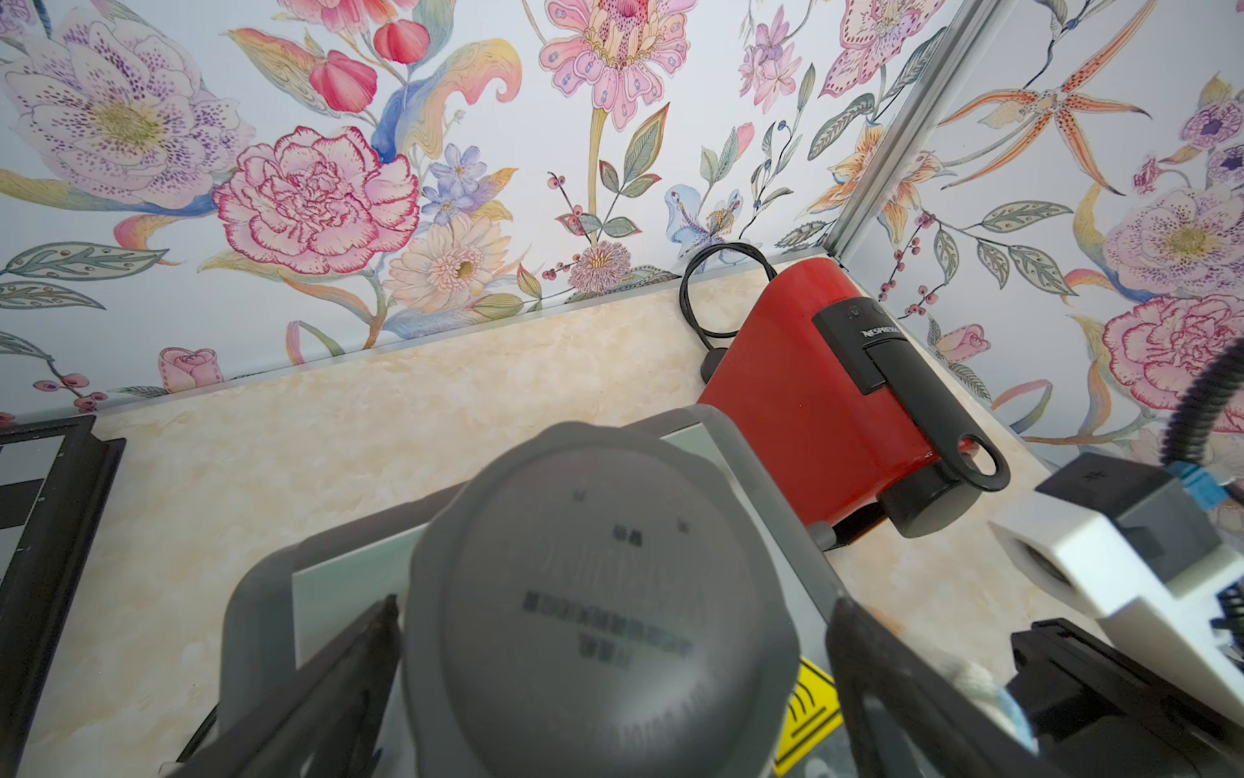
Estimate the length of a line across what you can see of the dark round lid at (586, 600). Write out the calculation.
Physical size ≈ 6.7 cm
Endpoints: (408, 600), (783, 600)
Size in pixels = 783 - 408 = 375 px
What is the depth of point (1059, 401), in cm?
57.5
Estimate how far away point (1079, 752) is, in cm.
15.8
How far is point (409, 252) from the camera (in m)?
0.445
